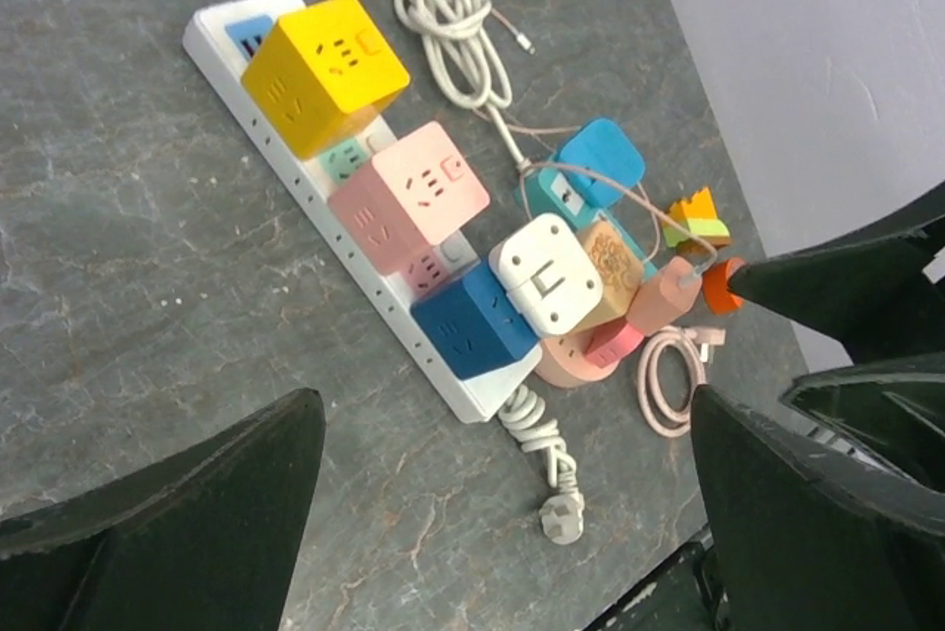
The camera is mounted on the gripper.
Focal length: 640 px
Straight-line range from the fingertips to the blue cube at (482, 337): 22.6 centimeters.
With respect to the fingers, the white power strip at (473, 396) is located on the left.
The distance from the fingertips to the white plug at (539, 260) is 23.1 centimeters.
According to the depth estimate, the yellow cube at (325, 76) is 33.4 centimeters from the camera.
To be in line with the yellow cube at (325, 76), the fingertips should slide 9.4 centimeters to the left.
